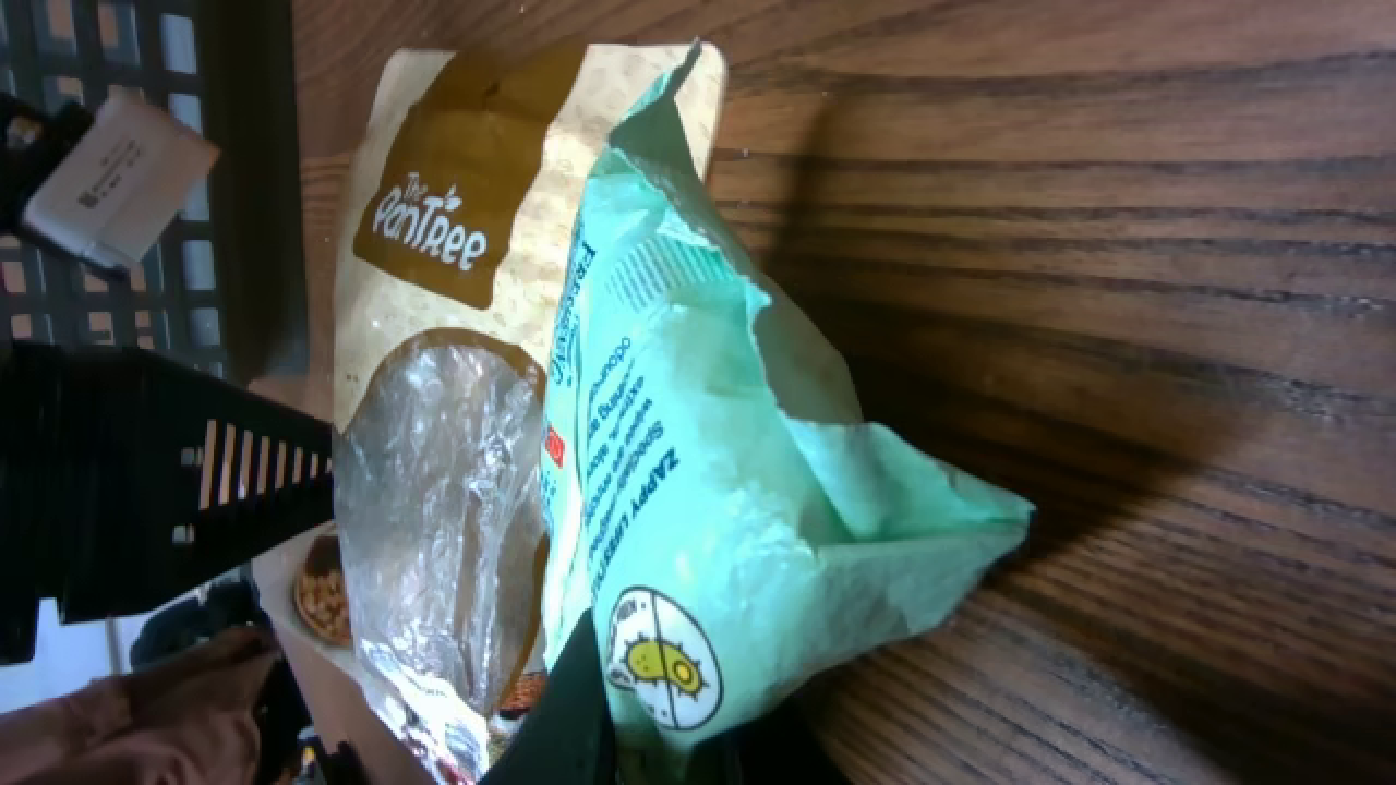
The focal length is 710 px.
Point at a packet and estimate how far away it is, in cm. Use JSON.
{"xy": [483, 145], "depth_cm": 17.3}
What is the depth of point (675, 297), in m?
0.077
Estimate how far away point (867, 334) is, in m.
0.111
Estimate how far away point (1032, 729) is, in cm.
9.6
